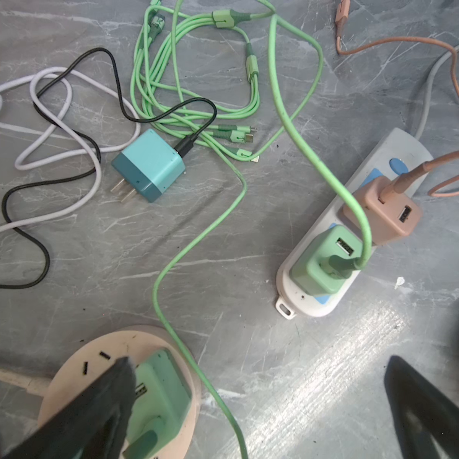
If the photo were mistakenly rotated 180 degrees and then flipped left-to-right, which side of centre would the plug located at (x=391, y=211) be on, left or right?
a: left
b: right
b
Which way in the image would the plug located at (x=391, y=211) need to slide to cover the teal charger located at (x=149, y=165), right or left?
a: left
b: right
a
